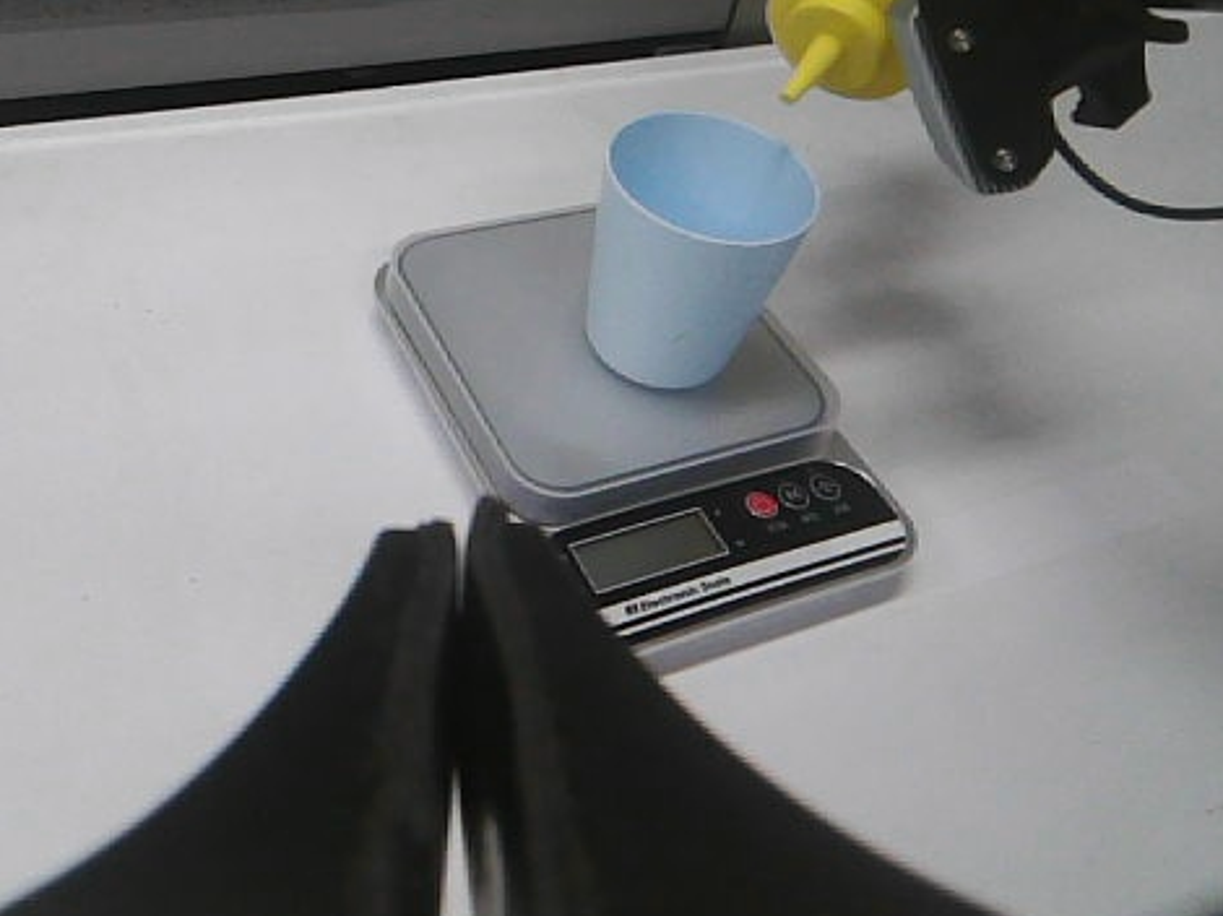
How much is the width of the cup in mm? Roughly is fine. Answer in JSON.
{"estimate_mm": 66}
